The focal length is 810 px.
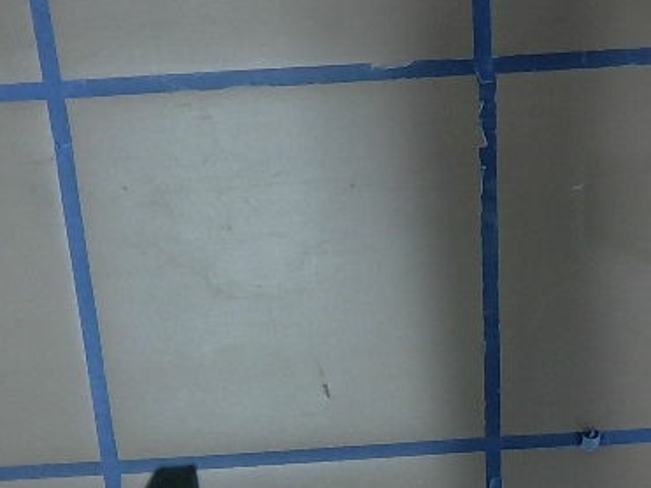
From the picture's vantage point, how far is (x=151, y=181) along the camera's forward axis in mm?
475

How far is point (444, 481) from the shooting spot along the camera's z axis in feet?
1.748

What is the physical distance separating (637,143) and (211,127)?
0.245 metres

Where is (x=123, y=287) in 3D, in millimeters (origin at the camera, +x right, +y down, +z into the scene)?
(-120, 25, 497)

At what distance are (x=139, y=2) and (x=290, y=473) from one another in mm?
303

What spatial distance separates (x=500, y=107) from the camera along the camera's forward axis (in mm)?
452

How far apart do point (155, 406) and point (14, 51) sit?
227 millimetres

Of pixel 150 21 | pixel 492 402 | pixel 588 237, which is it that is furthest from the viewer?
pixel 492 402

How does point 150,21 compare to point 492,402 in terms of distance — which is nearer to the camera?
point 150,21

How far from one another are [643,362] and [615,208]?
0.104 m

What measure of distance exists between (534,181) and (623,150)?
0.179 feet

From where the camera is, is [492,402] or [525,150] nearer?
[525,150]

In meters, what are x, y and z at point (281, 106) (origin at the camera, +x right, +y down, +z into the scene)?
(-0.025, -0.078, 0.457)

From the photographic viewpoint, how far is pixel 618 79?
0.444 m

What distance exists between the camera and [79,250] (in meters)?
0.490

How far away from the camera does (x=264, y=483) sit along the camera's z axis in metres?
0.538

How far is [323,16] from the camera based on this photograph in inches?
17.30

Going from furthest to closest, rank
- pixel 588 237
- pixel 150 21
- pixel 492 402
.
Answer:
1. pixel 492 402
2. pixel 588 237
3. pixel 150 21

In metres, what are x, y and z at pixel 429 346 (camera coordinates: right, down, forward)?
(0.064, 0.063, 0.502)

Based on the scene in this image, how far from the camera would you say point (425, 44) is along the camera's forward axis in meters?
0.442

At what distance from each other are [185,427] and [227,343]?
6.4cm

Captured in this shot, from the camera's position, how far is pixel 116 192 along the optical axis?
47.7cm

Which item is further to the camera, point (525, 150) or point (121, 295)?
point (121, 295)
